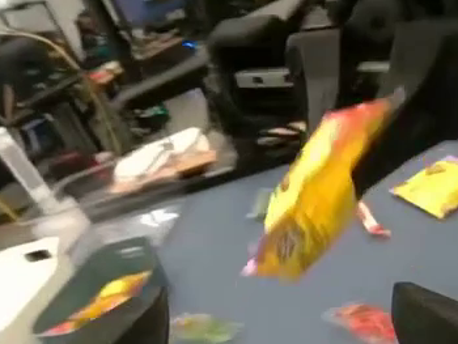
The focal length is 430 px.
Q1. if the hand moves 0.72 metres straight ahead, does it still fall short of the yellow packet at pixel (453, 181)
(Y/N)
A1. N

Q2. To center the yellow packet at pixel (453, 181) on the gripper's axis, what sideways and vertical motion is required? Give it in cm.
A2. 21.3 centimetres right, then 4.4 centimetres down

